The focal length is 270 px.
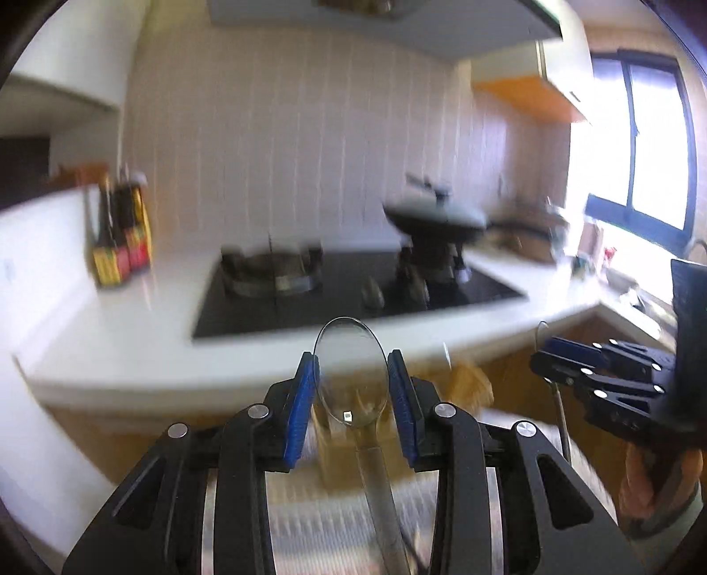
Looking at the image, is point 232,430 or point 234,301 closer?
point 232,430

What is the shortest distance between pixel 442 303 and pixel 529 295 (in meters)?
0.293

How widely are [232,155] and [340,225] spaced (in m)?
0.421

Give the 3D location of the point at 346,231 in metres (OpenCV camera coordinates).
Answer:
(-0.025, -0.188, 0.906)

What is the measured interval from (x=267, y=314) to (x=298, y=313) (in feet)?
0.168

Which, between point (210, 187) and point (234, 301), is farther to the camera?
point (210, 187)

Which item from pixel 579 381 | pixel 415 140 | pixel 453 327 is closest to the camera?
pixel 579 381

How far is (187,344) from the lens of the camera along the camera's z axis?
337 millimetres

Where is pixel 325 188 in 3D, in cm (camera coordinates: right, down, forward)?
(-8.9, -31.4, 82.6)

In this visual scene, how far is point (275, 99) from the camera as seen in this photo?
2.146 feet

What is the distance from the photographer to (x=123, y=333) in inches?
12.99

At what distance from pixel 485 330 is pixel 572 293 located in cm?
49.6

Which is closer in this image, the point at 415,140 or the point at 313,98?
the point at 313,98

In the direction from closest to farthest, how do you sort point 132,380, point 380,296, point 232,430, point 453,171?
1. point 232,430
2. point 132,380
3. point 380,296
4. point 453,171

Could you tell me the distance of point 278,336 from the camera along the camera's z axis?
381mm

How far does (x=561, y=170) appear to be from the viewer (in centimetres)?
97.3

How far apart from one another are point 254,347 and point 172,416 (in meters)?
0.161

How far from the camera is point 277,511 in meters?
0.233

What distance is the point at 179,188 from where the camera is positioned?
2.170ft

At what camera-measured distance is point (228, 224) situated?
76.4 cm

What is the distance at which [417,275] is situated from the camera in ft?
2.125

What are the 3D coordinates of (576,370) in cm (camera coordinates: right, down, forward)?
(15.6, 5.7, 13.6)

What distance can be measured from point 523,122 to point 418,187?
73.4cm
